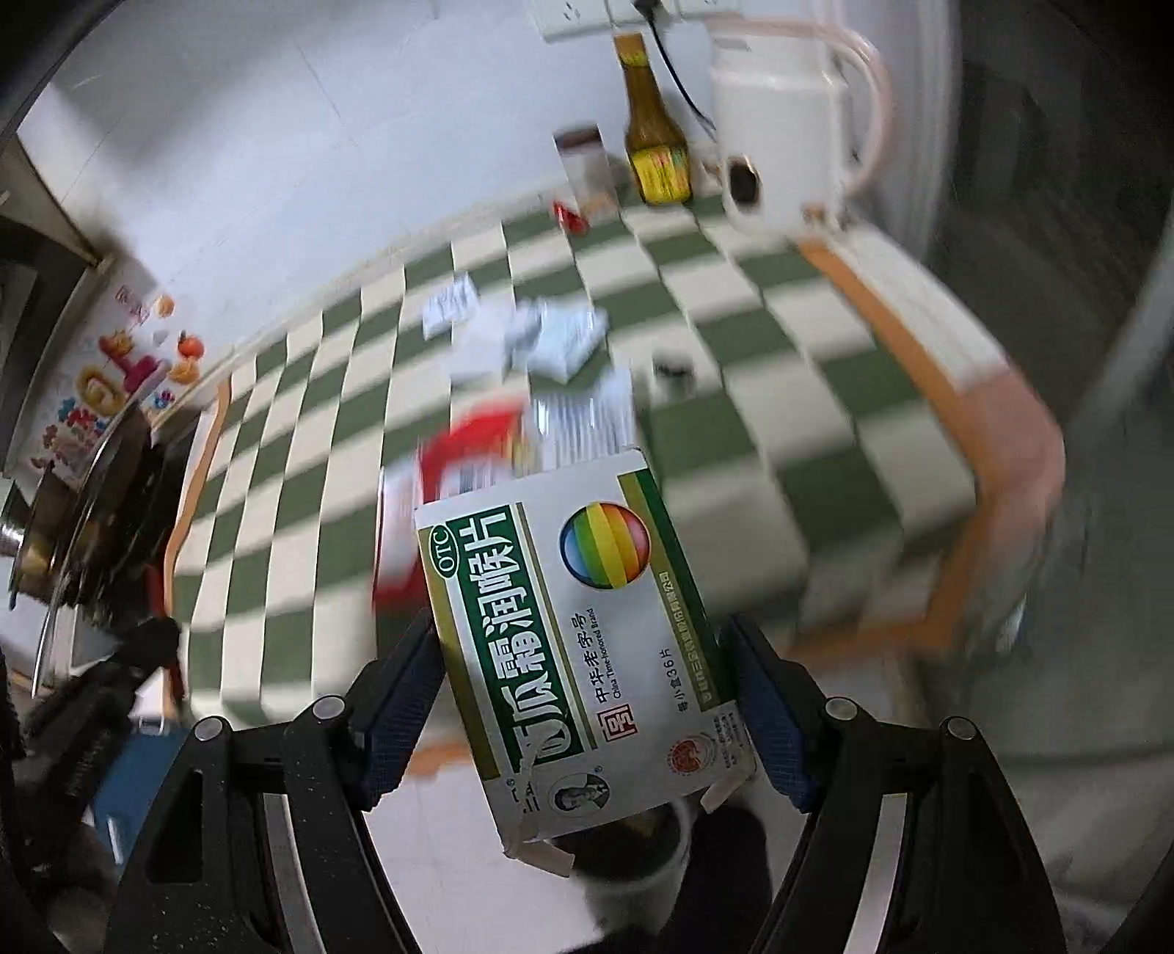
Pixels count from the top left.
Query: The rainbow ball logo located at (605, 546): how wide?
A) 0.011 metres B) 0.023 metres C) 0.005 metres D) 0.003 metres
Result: B) 0.023 metres
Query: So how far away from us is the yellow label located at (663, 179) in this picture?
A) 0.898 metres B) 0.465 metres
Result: B) 0.465 metres
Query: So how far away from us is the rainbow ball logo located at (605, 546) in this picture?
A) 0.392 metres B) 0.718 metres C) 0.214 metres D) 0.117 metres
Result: D) 0.117 metres
